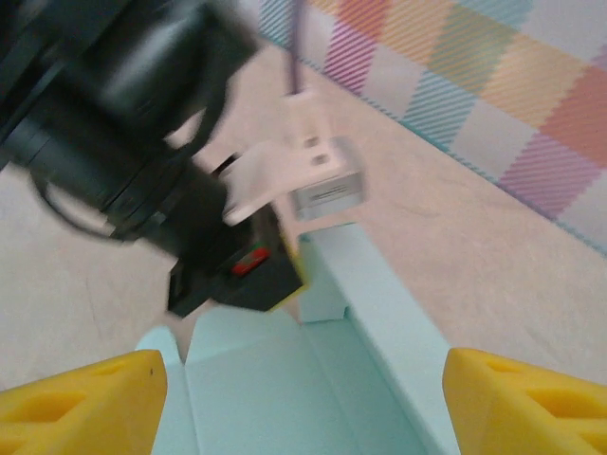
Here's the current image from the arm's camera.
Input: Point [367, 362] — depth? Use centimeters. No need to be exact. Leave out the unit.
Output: 32
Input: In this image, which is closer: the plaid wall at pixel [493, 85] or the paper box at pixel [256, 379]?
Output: paper box
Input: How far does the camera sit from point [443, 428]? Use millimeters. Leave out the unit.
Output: 155
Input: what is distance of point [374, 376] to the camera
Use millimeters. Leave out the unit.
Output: 312
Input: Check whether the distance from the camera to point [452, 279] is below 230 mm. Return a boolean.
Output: false
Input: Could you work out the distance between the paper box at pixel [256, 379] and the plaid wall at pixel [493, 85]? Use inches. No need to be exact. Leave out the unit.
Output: 18
